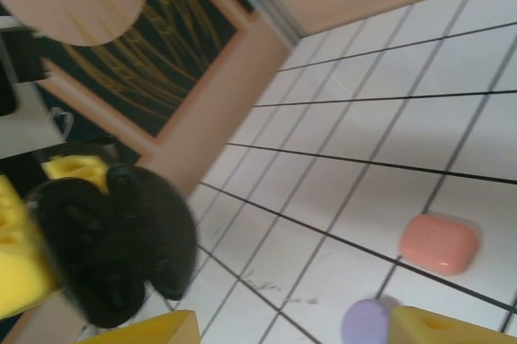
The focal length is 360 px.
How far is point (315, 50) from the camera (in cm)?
71.8
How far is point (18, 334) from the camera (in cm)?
66.8
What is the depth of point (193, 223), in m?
0.117
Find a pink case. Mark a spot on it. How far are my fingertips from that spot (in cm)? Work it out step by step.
Where the fingertips would meet: pixel (293, 326), depth ≈ 9.3 cm
Pink case: pixel (439, 243), depth ≈ 28.3 cm
Ahead = object depth − fingertip depth = 28.3 − 9.3 = 19.0 cm
Right of the fingertips ≈ 12.1 cm
Down from the fingertips ≈ 0.4 cm
Distance = √(ahead² + right² + down²) = √(19.0² + 12.1² + 0.4²) = 22.5 cm
